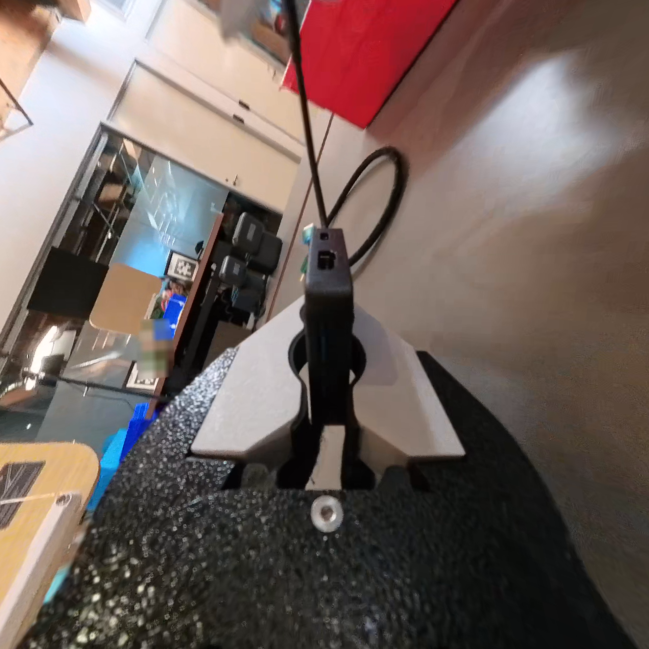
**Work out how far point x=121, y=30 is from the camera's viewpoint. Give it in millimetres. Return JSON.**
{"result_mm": 3258}

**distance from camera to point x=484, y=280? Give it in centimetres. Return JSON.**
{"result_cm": 12}

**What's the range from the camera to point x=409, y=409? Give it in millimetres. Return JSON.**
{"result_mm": 74}

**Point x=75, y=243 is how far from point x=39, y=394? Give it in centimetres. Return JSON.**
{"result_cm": 170}

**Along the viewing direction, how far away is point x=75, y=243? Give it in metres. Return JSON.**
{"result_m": 3.07}

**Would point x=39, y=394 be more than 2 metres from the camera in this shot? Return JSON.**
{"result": true}

